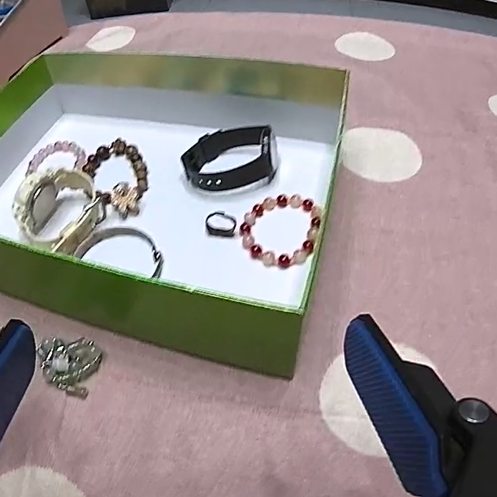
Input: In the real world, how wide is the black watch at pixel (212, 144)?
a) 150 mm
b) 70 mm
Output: b
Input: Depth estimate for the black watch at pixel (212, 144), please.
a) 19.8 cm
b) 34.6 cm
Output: b
